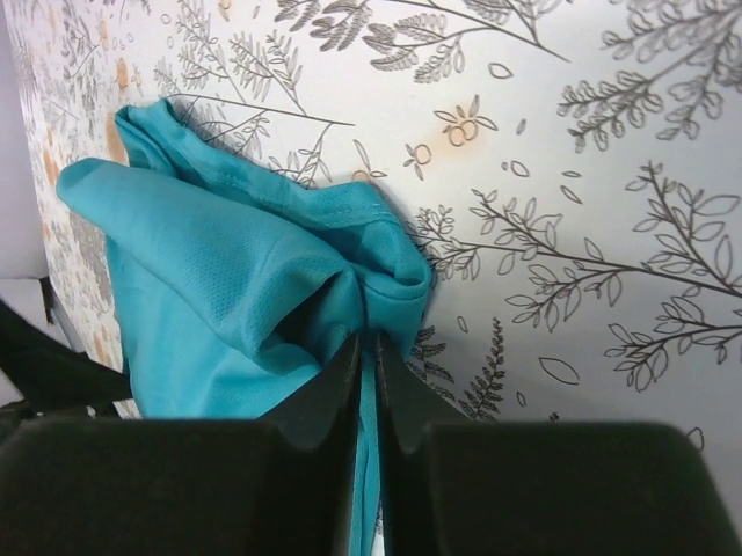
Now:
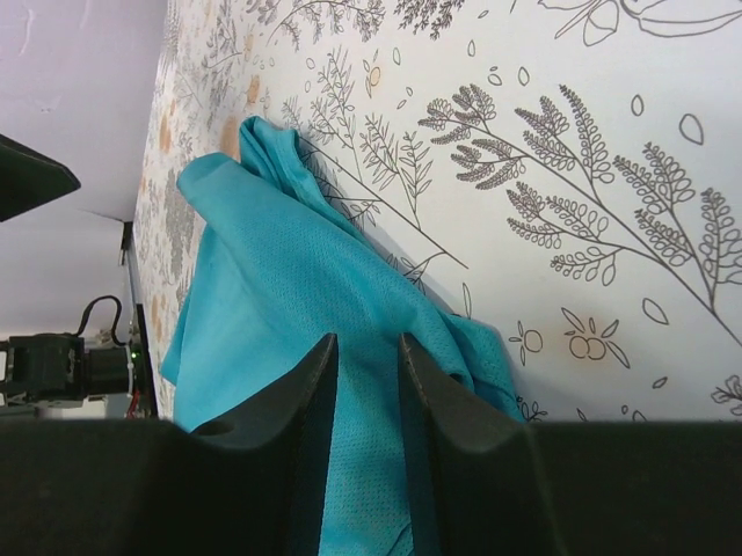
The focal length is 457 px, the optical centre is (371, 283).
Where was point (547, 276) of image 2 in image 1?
[415, 92]
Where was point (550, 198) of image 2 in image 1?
[397, 24]
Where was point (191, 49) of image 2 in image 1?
[49, 67]
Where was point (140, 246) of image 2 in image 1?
[64, 294]
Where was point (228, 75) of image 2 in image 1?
[94, 73]
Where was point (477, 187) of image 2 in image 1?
[339, 49]
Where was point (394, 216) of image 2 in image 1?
[282, 116]
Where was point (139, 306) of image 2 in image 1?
[83, 354]
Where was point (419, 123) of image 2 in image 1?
[275, 20]
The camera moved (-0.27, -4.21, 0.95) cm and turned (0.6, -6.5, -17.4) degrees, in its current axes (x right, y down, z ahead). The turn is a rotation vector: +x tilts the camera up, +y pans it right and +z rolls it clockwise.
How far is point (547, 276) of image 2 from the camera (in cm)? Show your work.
In image 1: (415, 92)
Lens distortion: small
Without the rotation = (415, 92) rotated by (-0.6, 6.5, 17.4) degrees = (523, 123)
Parallax in y = 123 - 276 = -153 px
Pixels from centre = 123 - 283 = -160 px
Depth = (focal length * move down - pixels from centre * move ahead) / parallax = (457 * (-4.21) - (-160) * 0.95) / (-153) = (-1923.97 - (-152)) / (-153) = -1771.97 / (-153) = 11.6 cm
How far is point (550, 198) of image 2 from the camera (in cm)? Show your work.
In image 1: (397, 24)
Lens distortion: small
Without the rotation = (397, 24) rotated by (-0.6, 6.5, 17.4) degrees = (526, 52)
Parallax in y = 52 - 198 = -146 px
Pixels from centre = 52 - 283 = -231 px
Depth = (focal length * move down - pixels from centre * move ahead) / parallax = (457 * (-4.21) - (-231) * 0.95) / (-146) = (-1923.97 - (-219.45)) / (-146) = -1704.52 / (-146) = 11.7 cm
